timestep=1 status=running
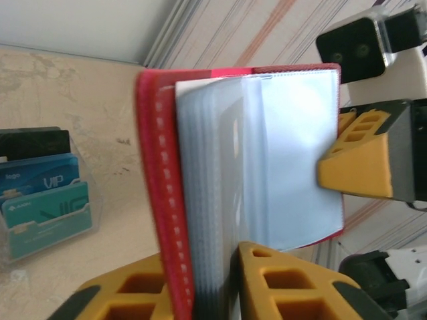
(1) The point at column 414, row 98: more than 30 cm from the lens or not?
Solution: No.
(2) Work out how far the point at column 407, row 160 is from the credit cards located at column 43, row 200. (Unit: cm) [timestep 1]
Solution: Approx. 31.5 cm.
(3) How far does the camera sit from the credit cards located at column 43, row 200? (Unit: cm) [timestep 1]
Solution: Approx. 26.7 cm.
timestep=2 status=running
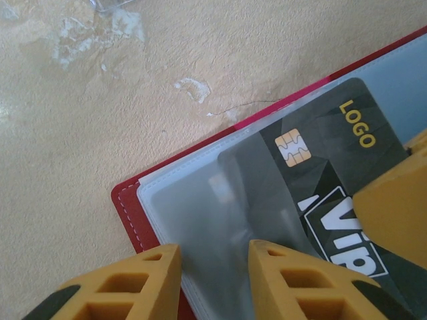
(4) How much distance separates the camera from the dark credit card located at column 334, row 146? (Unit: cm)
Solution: Approx. 8.3 cm.
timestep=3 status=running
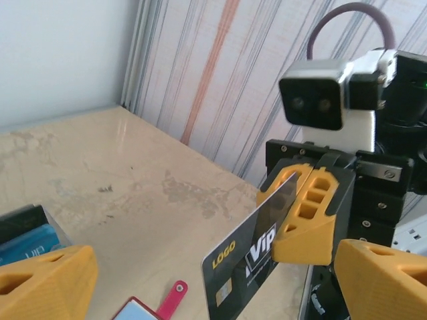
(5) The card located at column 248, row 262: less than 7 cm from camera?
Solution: No.
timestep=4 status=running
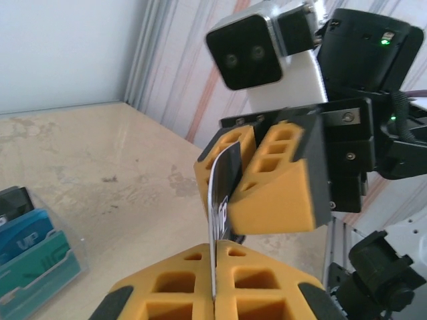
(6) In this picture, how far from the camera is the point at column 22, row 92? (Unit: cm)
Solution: Approx. 64.0 cm.
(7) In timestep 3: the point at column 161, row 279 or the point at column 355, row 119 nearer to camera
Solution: The point at column 355, row 119.
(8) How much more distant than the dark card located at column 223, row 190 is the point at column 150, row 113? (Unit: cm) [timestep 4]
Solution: Approx. 78.6 cm.
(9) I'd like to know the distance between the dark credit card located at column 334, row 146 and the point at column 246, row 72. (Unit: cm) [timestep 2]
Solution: Approx. 5.0 cm.
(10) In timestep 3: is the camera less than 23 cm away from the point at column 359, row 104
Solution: Yes.
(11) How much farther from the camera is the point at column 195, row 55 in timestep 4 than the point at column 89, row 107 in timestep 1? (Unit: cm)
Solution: 27.1 cm.
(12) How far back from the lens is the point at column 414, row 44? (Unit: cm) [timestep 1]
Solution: Approx. 16.4 cm.
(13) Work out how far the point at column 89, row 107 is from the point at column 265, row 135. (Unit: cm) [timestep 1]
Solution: Approx. 47.0 cm.
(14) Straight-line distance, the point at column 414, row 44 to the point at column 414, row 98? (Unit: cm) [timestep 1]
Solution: Approx. 3.8 cm.
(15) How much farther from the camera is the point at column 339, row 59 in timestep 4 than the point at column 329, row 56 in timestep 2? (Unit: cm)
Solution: 8.9 cm.
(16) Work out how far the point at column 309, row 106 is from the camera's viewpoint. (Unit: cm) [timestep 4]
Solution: Approx. 16.0 cm.
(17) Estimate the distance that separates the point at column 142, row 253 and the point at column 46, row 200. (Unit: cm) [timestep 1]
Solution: Approx. 13.8 cm.
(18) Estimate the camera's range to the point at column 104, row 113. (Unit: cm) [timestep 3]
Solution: Approx. 79.0 cm.
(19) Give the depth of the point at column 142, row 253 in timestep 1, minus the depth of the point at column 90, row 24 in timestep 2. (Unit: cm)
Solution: 23.2 cm.
